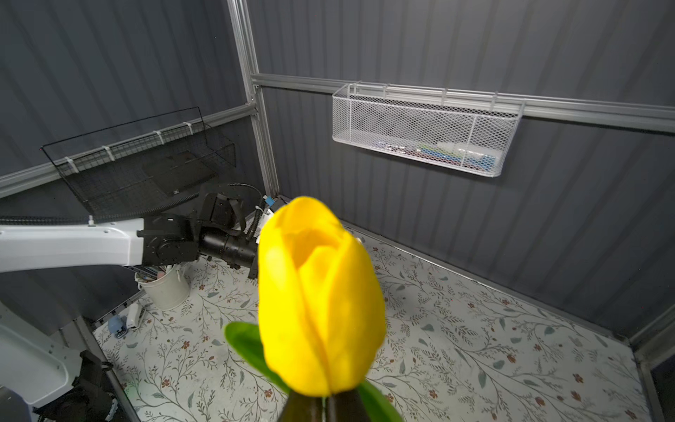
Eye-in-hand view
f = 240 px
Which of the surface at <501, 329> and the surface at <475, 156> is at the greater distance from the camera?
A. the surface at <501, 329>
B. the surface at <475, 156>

A. the surface at <501, 329>

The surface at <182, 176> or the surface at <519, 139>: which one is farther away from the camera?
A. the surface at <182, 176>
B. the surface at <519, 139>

A. the surface at <182, 176>

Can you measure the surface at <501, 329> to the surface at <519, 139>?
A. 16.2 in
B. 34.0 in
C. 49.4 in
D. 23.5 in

A. 16.2 in

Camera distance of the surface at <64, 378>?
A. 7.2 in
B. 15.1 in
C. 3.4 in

B. 15.1 in

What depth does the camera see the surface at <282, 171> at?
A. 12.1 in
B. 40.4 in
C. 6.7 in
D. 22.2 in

B. 40.4 in

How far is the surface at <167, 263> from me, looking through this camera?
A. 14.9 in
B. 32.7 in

A. 14.9 in

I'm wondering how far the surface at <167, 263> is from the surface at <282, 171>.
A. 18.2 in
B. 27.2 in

B. 27.2 in

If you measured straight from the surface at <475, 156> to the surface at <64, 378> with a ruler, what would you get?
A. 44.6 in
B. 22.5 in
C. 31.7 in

C. 31.7 in

